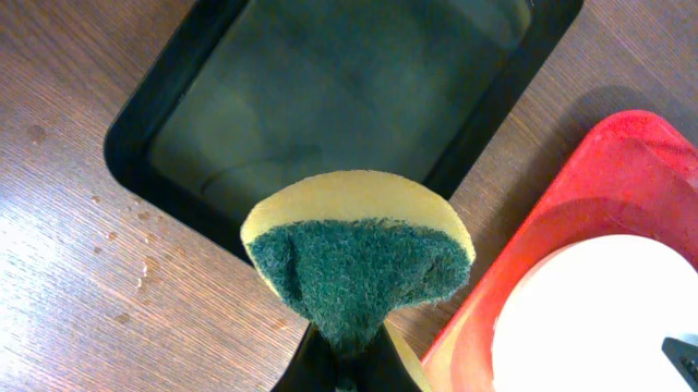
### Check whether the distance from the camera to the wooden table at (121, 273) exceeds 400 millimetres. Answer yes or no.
No

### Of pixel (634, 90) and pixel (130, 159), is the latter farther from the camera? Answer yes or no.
No

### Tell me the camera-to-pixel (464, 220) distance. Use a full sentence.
The camera is separated from pixel (464, 220) by 273 millimetres.

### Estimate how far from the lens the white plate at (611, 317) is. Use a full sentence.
From the viewpoint of this photo, the white plate at (611, 317) is 284 millimetres away.

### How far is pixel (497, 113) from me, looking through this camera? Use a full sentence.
Seen from the camera, pixel (497, 113) lies at a depth of 253 millimetres.

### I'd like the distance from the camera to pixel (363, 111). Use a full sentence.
Pixel (363, 111) appears at a camera distance of 253 millimetres.

